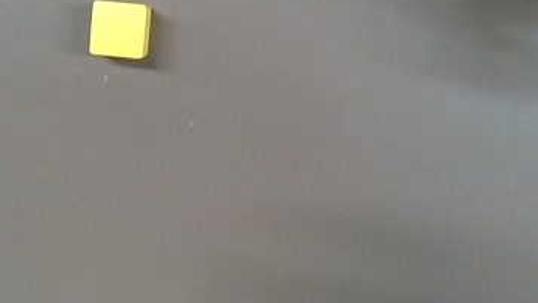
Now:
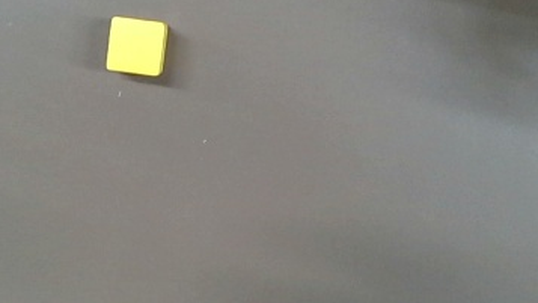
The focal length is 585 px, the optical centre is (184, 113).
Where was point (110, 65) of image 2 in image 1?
[94, 49]
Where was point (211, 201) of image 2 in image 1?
[201, 184]
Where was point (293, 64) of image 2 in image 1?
[279, 42]
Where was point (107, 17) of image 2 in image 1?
[89, 1]
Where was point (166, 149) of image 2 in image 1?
[154, 133]
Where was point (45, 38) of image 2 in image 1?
[29, 25]
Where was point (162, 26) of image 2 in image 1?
[144, 8]
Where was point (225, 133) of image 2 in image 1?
[213, 115]
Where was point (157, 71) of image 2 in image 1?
[141, 54]
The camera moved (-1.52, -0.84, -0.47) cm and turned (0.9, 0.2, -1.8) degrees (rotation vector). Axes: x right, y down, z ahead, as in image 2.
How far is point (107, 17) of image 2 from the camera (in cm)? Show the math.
In image 1: (89, 1)
Lens distortion: small
With the camera's turn undone = (89, 1) rotated by (-0.9, -0.2, 1.8) degrees = (91, 7)
Disparity in x = 91 - 107 = -16 px
Pixels from centre = 91 - 184 = -93 px
Depth = (focal length × move right - pixels from centre × move ahead) / disparity = (585 × (-1.52) - (-93) × (-0.47)) / (-16) = (-889.2 - 43.71) / (-16) = -932.91 / (-16) = 58.3 cm
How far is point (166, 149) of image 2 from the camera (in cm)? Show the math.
In image 1: (154, 133)
Lens distortion: small
With the camera's turn undone = (154, 133) rotated by (-0.9, -0.2, 1.8) degrees = (151, 141)
Disparity in x = 151 - 166 = -15 px
Pixels from centre = 151 - 184 = -33 px
Depth = (focal length × move right - pixels from centre × move ahead) / disparity = (585 × (-1.52) - (-33) × (-0.47)) / (-15) = (-889.2 - 15.51) / (-15) = -904.71 / (-15) = 60.3 cm
